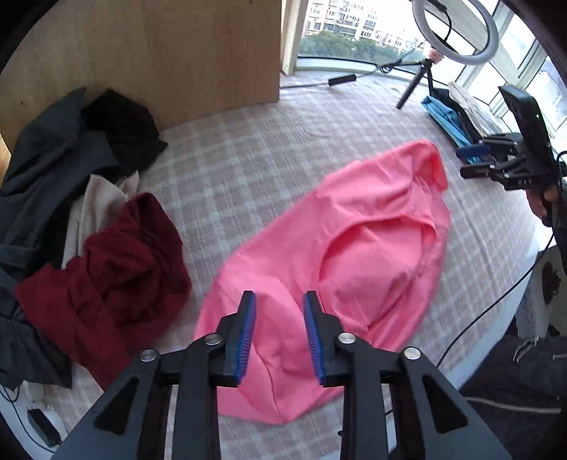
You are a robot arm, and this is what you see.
<question>In this picture, how far from the camera is the dark red garment at (109, 276)?</question>
<answer>7.0 inches</answer>
<question>Is the checked cloth at (247, 170) less than 20 inches away from where the picture was taken?</question>
<answer>Yes</answer>
<question>7 inches: is the spot at pixel (201, 197) farther than that from the camera?</question>
<answer>Yes</answer>
<question>Can you tell how far the spot at pixel (335, 355) is from the camera?</question>
<answer>2.8 inches</answer>
<question>What distance separates the spot at pixel (231, 373) from the camera?</question>
<answer>2.5 inches</answer>
<question>What depth does the camera see the spot at pixel (277, 61) at?</question>
<answer>11.7 inches</answer>
<question>Give me the difference in range between the spot at pixel (325, 118) and the spot at pixel (234, 208), the first being farther.</question>
<answer>3.2 inches</answer>
